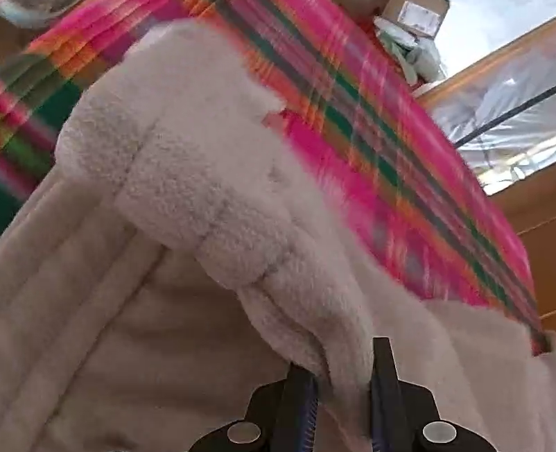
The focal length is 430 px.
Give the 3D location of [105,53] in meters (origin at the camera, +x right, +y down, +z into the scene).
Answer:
(-0.108, -0.104, 0.231)

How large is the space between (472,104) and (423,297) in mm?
1728

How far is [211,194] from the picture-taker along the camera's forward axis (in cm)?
9.8

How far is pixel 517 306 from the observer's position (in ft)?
1.94

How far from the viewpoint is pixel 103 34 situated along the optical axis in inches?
9.23

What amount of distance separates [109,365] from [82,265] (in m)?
0.04

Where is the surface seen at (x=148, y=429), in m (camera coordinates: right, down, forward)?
(-0.053, 0.078, 0.150)

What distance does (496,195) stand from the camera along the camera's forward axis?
6.817ft

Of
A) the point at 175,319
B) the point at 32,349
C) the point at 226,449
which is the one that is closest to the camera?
the point at 226,449

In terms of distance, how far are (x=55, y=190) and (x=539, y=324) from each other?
76.9 centimetres

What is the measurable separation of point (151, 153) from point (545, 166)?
2.36 metres

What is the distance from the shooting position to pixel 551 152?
187.3 cm

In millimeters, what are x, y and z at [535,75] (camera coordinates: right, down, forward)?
(1135, -699, 1598)

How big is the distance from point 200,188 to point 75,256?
84 mm

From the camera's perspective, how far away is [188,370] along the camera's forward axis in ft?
0.57

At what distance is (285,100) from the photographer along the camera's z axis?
350 millimetres

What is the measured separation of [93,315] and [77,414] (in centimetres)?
3.9

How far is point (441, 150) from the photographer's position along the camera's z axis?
23.99 inches

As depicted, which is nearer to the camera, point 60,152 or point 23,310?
point 60,152

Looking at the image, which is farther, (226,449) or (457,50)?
(457,50)

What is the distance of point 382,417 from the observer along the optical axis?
8.7 centimetres

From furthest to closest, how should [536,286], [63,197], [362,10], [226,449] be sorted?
[536,286] → [362,10] → [63,197] → [226,449]

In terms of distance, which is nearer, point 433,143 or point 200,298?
point 200,298
